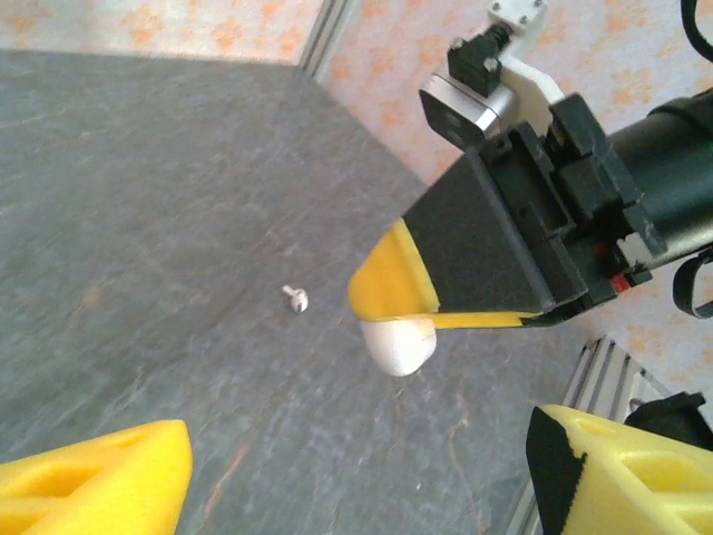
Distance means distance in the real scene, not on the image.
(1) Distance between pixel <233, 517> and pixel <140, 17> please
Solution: 24.1 in.
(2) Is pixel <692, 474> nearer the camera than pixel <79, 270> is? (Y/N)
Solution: Y.
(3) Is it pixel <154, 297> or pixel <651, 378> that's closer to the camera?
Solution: Pixel <154, 297>.
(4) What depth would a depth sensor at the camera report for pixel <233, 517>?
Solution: 11.4 in.
